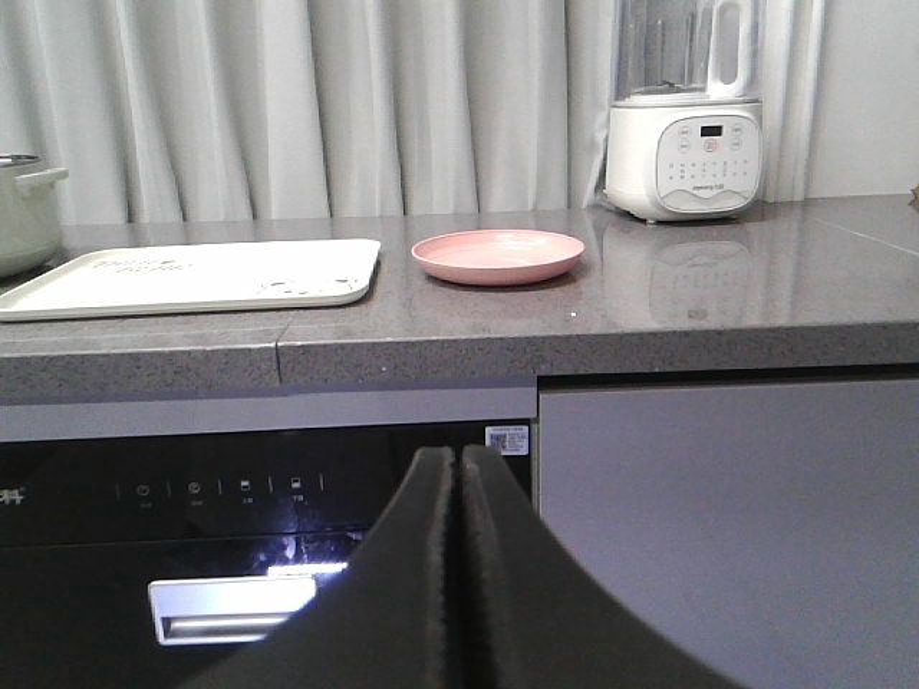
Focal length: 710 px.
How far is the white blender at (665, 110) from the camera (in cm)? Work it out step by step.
True span ≈ 20.4 cm
Opposite edges: (610, 110), (760, 110)
Span in the image = 760 - 610 = 150 px
Depth = focal length · true span / span in the image = 710 · 20.4 / 150 = 96.6 cm
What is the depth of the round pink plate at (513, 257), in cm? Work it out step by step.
True span ≈ 18.9 cm
Opposite edges: (414, 257), (579, 257)
Span in the image = 579 - 414 = 165 px
Depth = focal length · true span / span in the image = 710 · 18.9 / 165 = 81.3 cm
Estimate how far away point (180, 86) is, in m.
1.164
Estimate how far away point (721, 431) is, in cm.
64.8
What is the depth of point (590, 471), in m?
0.661
